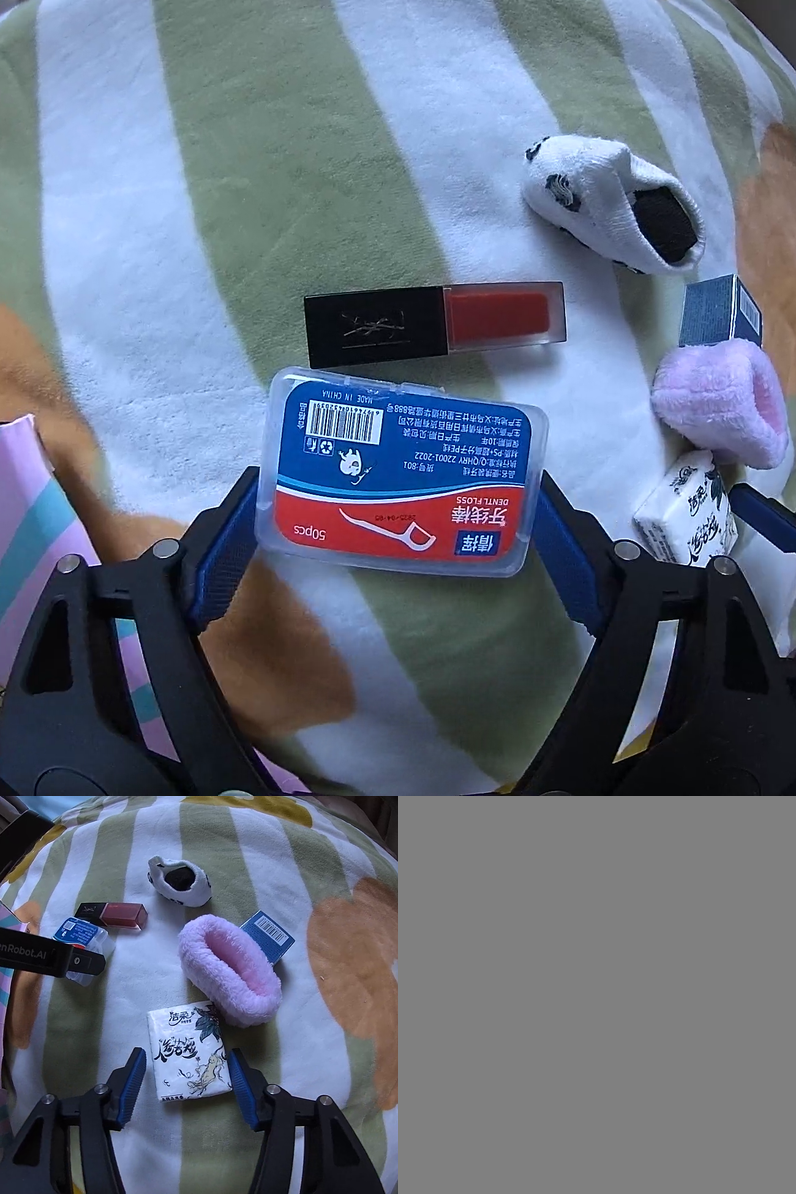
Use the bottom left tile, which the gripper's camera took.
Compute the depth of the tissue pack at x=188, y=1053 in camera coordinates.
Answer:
10.1 cm
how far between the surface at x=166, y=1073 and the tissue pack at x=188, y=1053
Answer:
1.7 cm
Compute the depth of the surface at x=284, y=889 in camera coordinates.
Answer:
14.4 cm
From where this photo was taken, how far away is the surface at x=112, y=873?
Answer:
16.5 cm
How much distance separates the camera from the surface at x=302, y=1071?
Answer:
10.8 cm
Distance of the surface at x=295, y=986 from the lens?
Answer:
12.9 cm
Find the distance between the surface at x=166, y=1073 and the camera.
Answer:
9.6 cm
